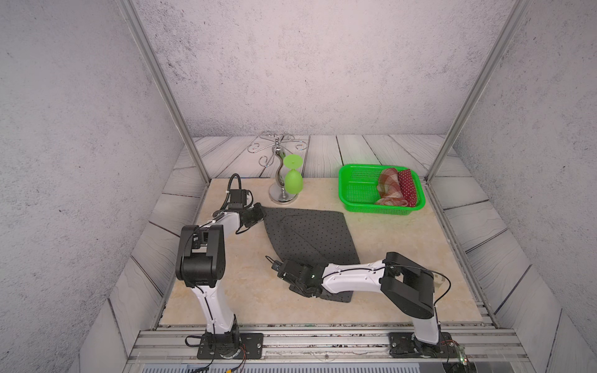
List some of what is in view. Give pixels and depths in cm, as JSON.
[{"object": "green plastic basket", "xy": [358, 192], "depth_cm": 117.9}, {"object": "red dotted rolled skirt", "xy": [407, 186], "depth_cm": 107.1}, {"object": "green plastic wine glass", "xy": [294, 181], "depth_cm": 101.2}, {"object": "aluminium base rail", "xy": [328, 352], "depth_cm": 73.7}, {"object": "brown plaid rolled skirt", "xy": [389, 187], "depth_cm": 106.2}, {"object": "silver wire glass rack", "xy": [278, 194], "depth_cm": 116.7}]
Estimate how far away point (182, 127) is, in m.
1.006
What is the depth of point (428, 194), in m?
1.195
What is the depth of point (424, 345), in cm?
64.3
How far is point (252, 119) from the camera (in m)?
1.018
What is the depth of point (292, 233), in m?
0.994
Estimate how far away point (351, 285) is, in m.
0.552
